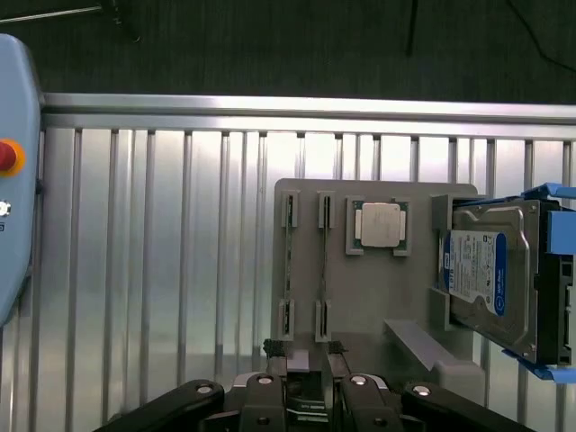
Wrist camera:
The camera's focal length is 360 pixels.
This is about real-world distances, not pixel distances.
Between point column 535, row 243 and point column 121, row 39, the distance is 143.6 centimeters.
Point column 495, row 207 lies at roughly 26.1 centimeters from the camera.
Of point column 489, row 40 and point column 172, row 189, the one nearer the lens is point column 172, row 189.
